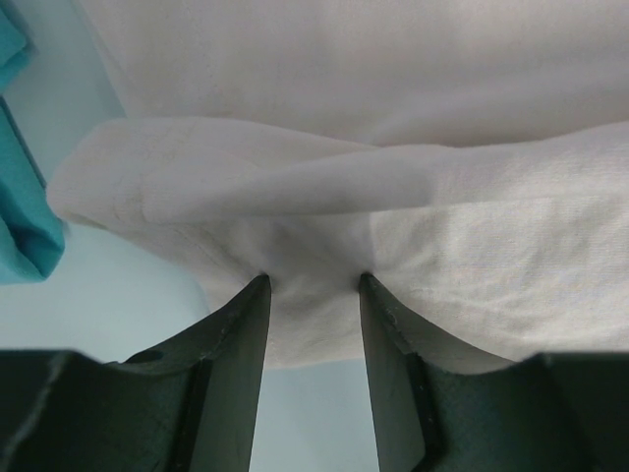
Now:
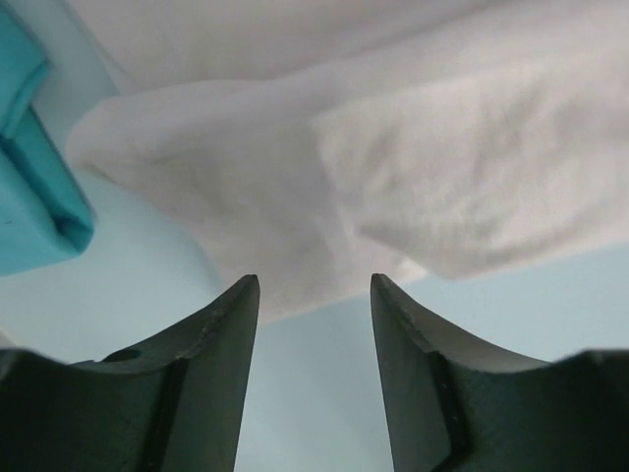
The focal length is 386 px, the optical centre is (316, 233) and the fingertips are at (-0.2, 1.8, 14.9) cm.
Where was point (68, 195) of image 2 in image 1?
[36, 205]
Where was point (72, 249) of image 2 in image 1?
[34, 272]
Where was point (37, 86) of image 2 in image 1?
[13, 76]
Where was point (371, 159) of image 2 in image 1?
[416, 237]
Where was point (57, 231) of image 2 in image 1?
[17, 249]
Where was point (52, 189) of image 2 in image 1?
[16, 196]
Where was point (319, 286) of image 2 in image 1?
[321, 342]
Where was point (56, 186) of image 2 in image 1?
[22, 194]
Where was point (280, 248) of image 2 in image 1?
[287, 298]
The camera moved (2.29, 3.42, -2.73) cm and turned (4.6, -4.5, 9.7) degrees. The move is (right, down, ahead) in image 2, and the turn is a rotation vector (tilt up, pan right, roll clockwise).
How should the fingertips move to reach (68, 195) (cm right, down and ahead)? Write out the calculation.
Same point in image 1: (36, 205)
Lens distortion: small
Without the rotation = (36, 205) rotated by (-4.6, 4.5, -9.7) degrees = (81, 279)
Parallax in y = 279 - 195 = 84 px
Pixels from centre = 279 - 233 = 46 px
Depth = (focal length · move down - pixels from centre · move ahead) / parallax = (386 · 3.42 - 46 · (-2.73)) / 84 = (1320.12 - (-125.58)) / 84 = 1445.7 / 84 = 17.2 cm
Right of the camera = (x - centre x) · depth / focal length = (68 - 316) · 17.2 / 386 = -11.1 cm
Down from the camera = (y - centre y) · depth / focal length = (195 - 233) · 17.2 / 386 = -1.7 cm
From the fingertips = (right, down, depth) - fingertips = (-11.1, -1.7, 17.2) - (-0.2, 1.8, 14.9) = (-10.9, -3.5, 2.3) cm
Would the fingertips close on that exact spot? no
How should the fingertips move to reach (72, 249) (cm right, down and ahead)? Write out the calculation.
Same point in image 1: (34, 272)
Lens distortion: small
Without the rotation = (34, 272) rotated by (-4.6, 4.5, -9.7) degrees = (87, 344)
Parallax in y = 344 - 249 = 95 px
Pixels from centre = 344 - 233 = 111 px
Depth = (focal length · move down - pixels from centre · move ahead) / parallax = (386 · 3.42 - 111 · (-2.73)) / 95 = (1320.12 - (-303.03)) / 95 = 1623.15 / 95 = 17.1 cm
Right of the camera = (x - centre x) · depth / focal length = (72 - 316) · 17.1 / 386 = -10.8 cm
Down from the camera = (y - centre y) · depth / focal length = (249 - 233) · 17.1 / 386 = 0.7 cm
From the fingertips = (right, down, depth) - fingertips = (-10.8, 0.7, 17.1) - (-0.2, 1.8, 14.9) = (-10.6, -1.1, 2.2) cm
Would the fingertips close on that exact spot? no
